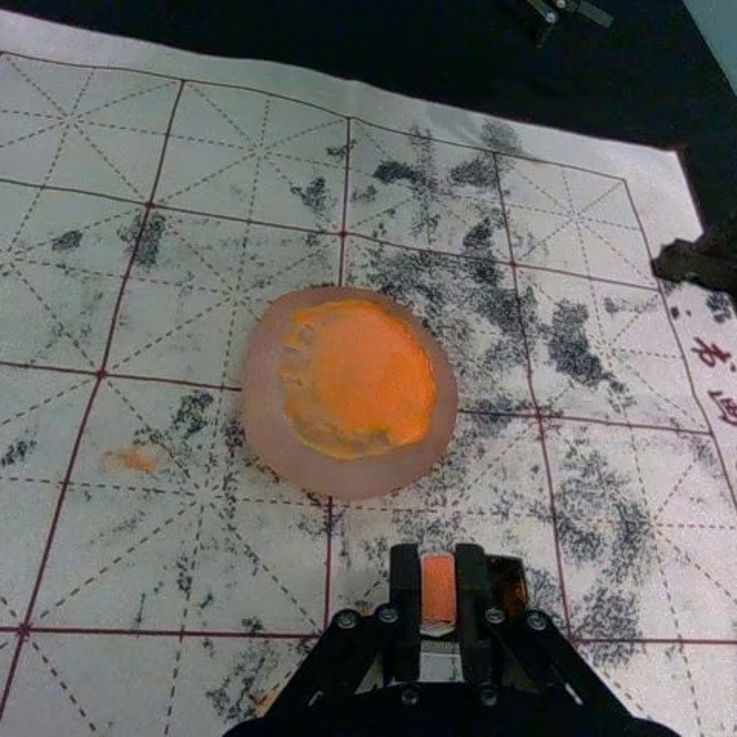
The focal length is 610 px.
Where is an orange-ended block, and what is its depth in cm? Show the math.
Position in the image: (436, 564)
Endpoints: (439, 555), (439, 624)
Span in the image = 624 - 555 = 69 px
Physical span ≈ 1.7 cm
Depth = focal length × physical span / span in the image = 610 × 1.7 / 69 = 15.0 cm
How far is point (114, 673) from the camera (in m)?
0.20
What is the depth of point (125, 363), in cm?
25.7
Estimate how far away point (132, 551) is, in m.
0.22
